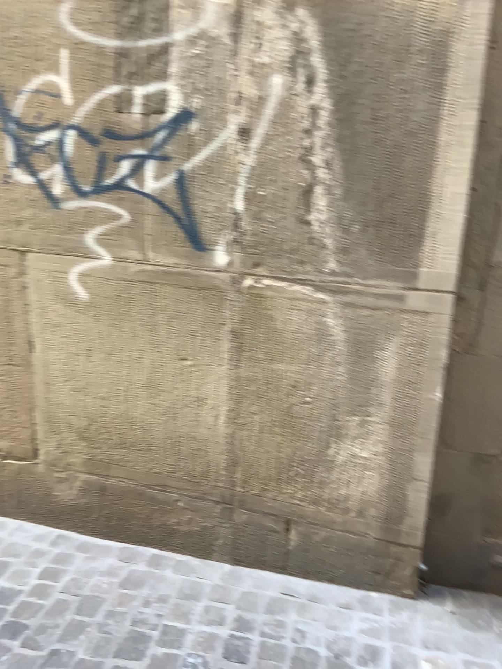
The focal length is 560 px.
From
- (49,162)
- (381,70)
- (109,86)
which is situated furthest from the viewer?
(49,162)

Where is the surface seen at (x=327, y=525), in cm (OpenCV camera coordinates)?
(27, 70, 203)

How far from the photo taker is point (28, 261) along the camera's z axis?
211cm

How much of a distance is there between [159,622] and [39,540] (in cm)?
72

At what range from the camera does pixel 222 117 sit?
175 centimetres

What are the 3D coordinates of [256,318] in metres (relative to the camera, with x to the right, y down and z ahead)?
(0.01, -0.05, 1.90)

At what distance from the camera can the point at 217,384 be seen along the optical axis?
201 centimetres

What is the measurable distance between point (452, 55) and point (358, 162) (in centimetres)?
37

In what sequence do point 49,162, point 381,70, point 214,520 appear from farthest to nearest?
point 214,520 > point 49,162 > point 381,70

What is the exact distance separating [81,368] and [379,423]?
114 centimetres

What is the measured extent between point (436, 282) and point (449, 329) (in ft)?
0.70

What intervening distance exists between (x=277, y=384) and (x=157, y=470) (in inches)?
25.2

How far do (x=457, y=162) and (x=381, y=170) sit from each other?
0.21 metres

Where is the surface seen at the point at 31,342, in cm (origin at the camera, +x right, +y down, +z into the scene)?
(-88, 4, 221)

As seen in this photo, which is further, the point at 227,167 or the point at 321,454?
the point at 321,454

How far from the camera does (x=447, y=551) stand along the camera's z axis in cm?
203

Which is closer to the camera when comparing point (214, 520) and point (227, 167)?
point (227, 167)

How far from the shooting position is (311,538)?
6.77 ft

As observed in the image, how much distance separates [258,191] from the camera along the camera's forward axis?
1.78 m

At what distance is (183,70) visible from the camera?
1753 millimetres

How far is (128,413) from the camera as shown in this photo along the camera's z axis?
216 cm

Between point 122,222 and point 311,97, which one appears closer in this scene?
point 311,97

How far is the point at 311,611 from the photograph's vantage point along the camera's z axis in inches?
76.7
